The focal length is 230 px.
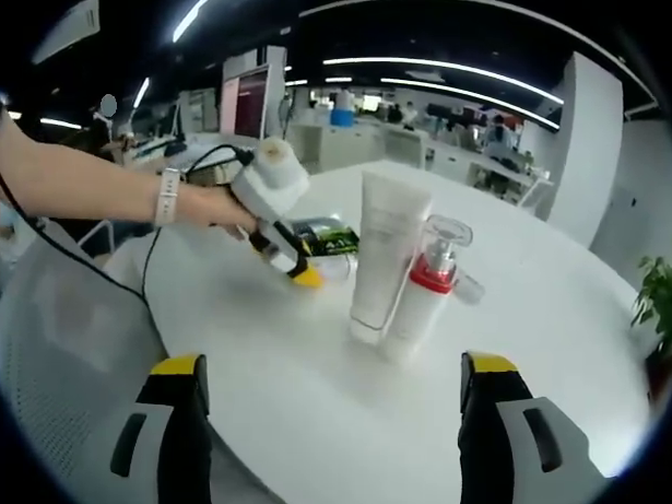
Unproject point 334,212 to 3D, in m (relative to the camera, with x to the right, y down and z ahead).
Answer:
(-0.003, -0.094, 0.550)

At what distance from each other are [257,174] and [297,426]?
0.249 meters

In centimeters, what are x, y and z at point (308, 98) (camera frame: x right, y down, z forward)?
(-58.3, -332.2, 421.4)

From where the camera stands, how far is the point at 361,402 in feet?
0.649

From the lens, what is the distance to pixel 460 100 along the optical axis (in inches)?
138.49

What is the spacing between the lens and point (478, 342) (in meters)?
0.259

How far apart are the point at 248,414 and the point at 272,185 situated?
230 mm

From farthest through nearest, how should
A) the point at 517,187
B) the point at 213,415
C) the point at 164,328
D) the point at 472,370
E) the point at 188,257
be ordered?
the point at 517,187 > the point at 188,257 > the point at 164,328 > the point at 213,415 > the point at 472,370

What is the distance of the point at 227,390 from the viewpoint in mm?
191

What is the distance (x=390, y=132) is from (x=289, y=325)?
2178 mm

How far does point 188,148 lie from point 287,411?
0.839 meters

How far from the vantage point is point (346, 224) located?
0.497 metres

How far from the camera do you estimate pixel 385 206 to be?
18.0 centimetres

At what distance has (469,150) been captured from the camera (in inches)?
130.87

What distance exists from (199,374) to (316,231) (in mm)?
394

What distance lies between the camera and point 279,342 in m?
0.253

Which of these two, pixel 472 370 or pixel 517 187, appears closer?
pixel 472 370

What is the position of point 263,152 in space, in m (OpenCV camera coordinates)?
(-0.069, -0.096, 0.202)

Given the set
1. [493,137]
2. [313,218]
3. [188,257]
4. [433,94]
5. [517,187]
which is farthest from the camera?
[433,94]

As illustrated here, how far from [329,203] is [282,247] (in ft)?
1.154

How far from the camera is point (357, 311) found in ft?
0.801

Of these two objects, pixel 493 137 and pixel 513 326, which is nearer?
pixel 513 326

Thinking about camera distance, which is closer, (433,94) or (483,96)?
(483,96)
